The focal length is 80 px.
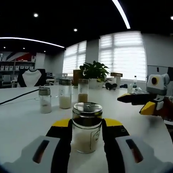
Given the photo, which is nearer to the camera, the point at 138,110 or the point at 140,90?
the point at 138,110

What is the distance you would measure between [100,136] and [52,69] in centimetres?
556.0

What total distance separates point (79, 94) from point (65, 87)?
11.0 centimetres

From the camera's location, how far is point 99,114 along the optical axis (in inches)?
3.86

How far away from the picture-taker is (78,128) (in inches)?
3.75

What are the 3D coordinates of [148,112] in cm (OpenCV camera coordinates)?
(13.4, 5.6, 11.6)

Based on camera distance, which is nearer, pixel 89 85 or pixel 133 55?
pixel 89 85

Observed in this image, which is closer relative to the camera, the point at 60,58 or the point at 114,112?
the point at 114,112

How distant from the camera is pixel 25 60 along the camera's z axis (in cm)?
328.0

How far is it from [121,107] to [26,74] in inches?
47.46

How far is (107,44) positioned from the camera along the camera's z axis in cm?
244.3

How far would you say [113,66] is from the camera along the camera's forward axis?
2364mm

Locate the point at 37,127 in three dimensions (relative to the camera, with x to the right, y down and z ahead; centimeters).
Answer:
(-13.0, 10.7, 14.8)

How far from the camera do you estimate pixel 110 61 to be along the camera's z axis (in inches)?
95.86

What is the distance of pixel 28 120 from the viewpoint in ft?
0.525

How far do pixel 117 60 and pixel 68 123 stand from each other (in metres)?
2.572

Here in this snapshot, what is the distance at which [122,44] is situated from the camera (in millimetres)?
2083

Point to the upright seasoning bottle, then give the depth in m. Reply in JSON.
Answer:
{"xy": [86, 127], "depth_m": 0.092}

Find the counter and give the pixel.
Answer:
(13,122)
